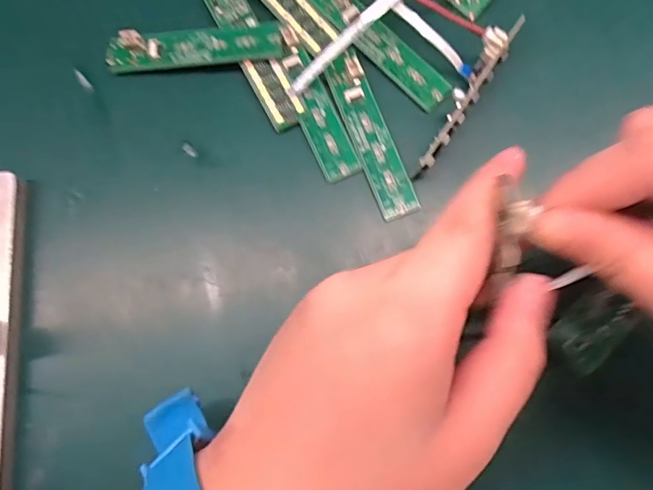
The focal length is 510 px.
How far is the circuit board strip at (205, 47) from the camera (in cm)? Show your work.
Endpoints: (105, 53), (284, 44)
Actual size ~ 8.5 cm
Size in pixels = sqrt((284 - 105)**2 + (53 - 44)**2) = 179 px
Depth = focal length * actual size / size in pixels = 510 * 8.5 / 179 = 24.2 cm
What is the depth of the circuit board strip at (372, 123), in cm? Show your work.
Endpoints: (337, 57), (403, 215)
Actual size ~ 7.8 cm
Size in pixels = sqrt((403 - 337)**2 + (215 - 57)**2) = 171 px
Depth = focal length * actual size / size in pixels = 510 * 7.8 / 171 = 23.3 cm
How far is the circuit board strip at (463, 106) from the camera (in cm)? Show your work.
Endpoints: (523, 14), (412, 180)
Actual size ~ 8.9 cm
Size in pixels = sqrt((523 - 412)**2 + (180 - 14)**2) = 200 px
Depth = focal length * actual size / size in pixels = 510 * 8.9 / 200 = 22.7 cm
